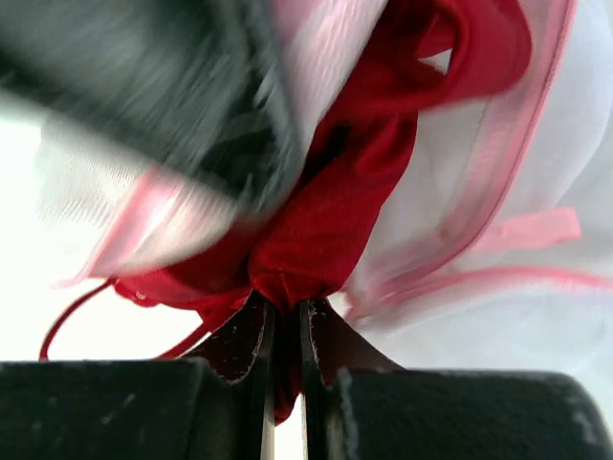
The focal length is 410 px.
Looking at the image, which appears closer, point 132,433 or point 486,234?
point 132,433

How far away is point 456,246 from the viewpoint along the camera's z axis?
0.159 m

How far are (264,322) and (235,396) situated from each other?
0.182 ft

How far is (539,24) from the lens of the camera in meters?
0.139

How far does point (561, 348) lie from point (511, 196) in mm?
61

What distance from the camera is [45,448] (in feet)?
0.098

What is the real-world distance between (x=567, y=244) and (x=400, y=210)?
61 mm

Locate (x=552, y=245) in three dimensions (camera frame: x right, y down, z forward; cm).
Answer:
(9.1, 0.6, 15.2)

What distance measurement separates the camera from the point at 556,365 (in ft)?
0.514

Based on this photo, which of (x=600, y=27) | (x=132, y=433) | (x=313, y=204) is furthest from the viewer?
(x=600, y=27)

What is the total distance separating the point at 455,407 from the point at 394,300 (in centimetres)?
14.2

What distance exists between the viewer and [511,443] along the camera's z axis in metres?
0.031

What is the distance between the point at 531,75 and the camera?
0.144 metres

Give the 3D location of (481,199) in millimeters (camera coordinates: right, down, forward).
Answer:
(65, -11, 154)

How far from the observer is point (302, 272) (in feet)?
0.381

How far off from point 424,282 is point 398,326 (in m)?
0.022

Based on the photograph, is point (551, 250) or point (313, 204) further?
point (551, 250)

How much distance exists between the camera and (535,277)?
0.506 feet

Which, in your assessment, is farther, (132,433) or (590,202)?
(590,202)

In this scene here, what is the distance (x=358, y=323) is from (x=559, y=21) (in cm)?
13.3

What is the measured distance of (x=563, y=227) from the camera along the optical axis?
0.150 m

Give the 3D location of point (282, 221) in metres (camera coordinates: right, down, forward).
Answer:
(-0.007, -0.002, 0.114)

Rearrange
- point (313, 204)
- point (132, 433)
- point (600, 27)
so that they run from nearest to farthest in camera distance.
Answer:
point (132, 433) → point (313, 204) → point (600, 27)
